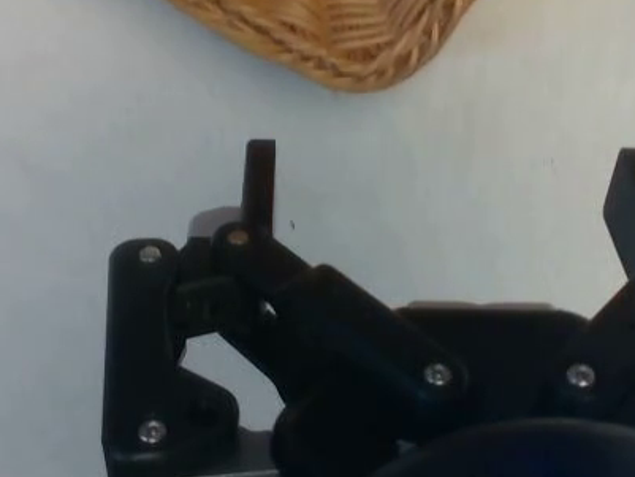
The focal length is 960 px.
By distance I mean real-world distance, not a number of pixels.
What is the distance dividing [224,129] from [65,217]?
0.306 feet

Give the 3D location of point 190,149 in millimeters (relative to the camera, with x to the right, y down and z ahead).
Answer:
(-59, -41, 452)

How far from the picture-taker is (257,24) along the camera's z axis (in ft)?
1.178

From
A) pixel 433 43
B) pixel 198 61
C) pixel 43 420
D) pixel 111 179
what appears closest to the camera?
pixel 433 43

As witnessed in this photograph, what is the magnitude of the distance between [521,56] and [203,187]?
0.158m

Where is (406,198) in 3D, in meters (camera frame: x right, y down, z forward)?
(0.042, -0.019, 0.460)

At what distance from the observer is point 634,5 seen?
16.21 inches

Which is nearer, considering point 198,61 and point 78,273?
point 198,61

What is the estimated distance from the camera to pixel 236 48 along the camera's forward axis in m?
0.428

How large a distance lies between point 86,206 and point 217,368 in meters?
0.112

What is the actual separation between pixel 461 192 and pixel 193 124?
0.422 feet

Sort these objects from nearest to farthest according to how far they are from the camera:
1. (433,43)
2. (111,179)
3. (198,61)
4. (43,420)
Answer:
(433,43)
(198,61)
(111,179)
(43,420)

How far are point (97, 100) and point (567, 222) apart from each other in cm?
22.7

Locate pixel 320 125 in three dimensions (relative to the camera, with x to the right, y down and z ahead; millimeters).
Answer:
(1, -51, 443)

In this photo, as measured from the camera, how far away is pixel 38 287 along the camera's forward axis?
494mm

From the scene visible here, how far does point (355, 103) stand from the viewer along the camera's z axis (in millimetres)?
437

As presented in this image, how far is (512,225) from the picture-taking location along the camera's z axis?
0.464 meters

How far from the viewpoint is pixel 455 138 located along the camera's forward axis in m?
0.444

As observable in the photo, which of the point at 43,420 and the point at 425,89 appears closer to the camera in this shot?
the point at 425,89

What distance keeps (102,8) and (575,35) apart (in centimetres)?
20.2

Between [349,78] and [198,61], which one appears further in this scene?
[198,61]

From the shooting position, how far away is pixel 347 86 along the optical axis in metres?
0.372

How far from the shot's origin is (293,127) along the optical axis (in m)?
0.444
